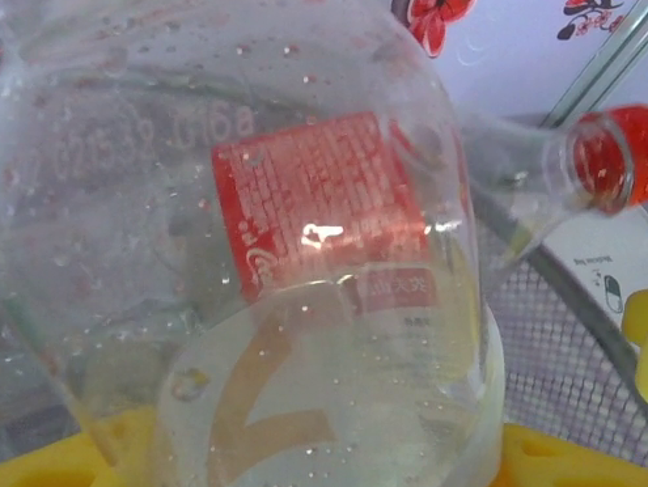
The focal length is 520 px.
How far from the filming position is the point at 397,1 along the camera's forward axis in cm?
40.8

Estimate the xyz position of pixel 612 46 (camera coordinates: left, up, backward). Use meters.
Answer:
(-0.321, 0.220, -0.576)

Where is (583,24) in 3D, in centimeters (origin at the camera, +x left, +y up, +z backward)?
(-26.8, 22.6, -53.4)

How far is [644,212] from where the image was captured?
553 mm

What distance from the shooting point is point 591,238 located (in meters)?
0.501

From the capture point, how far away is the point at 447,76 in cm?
50.5

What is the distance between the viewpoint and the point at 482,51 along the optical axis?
1.638 ft

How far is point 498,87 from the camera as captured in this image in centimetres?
55.7

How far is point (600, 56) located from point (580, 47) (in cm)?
4.0

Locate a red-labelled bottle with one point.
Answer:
(324,199)

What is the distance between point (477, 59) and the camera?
507mm

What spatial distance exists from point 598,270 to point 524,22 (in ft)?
0.802

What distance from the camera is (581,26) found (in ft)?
1.762
